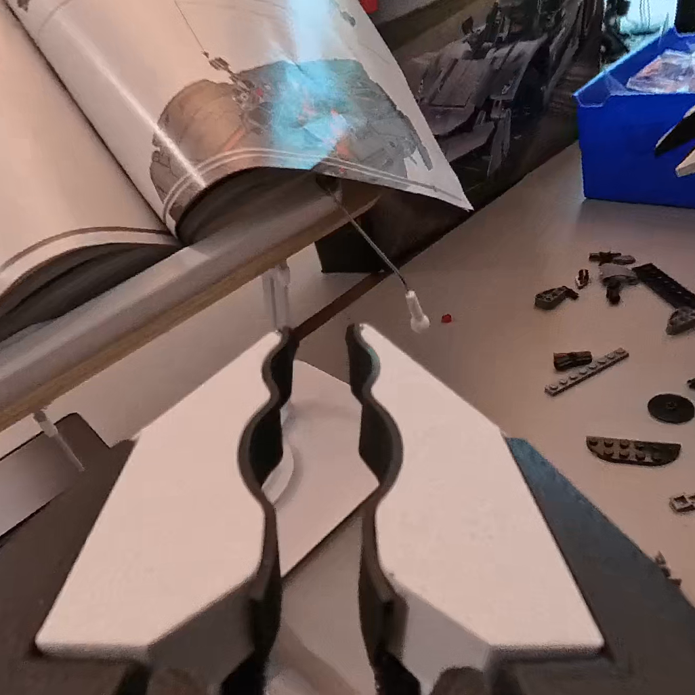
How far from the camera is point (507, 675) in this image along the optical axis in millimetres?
59

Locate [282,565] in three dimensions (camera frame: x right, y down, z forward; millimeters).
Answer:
(-38, 126, 302)

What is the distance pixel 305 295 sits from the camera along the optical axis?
0.557 metres

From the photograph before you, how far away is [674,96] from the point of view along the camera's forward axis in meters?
0.473

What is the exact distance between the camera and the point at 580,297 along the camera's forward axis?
17.77 inches

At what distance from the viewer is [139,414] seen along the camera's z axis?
45.7 centimetres

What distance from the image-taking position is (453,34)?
1.685 feet

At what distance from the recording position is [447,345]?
1.438 feet

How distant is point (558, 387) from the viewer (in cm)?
36.9

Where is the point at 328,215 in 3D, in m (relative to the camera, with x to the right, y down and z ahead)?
(-0.011, -0.066, 0.288)

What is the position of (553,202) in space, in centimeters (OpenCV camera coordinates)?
(21.3, -14.8, 59.4)

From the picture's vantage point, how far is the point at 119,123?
0.223m
